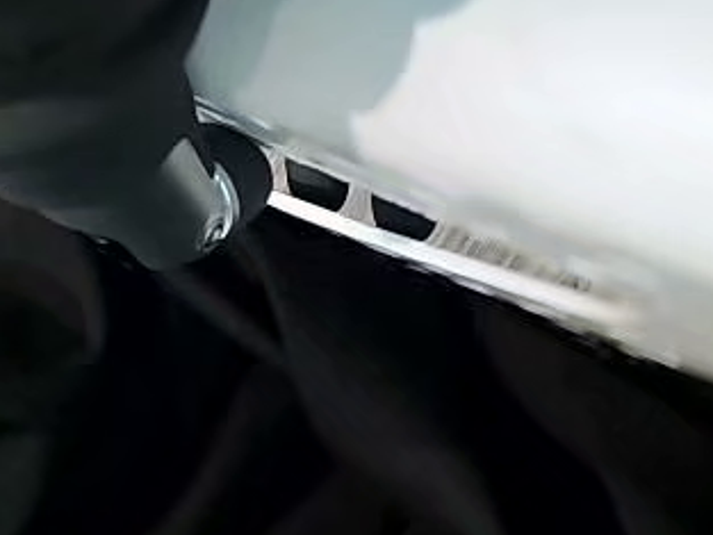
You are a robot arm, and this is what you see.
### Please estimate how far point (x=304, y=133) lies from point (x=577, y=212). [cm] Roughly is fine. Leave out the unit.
3

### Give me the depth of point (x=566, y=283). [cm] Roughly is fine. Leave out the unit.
9

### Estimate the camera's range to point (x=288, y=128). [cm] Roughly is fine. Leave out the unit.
9

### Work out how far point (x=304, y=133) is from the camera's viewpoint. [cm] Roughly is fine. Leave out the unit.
9

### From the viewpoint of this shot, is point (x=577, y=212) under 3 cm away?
No.

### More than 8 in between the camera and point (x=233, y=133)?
No.

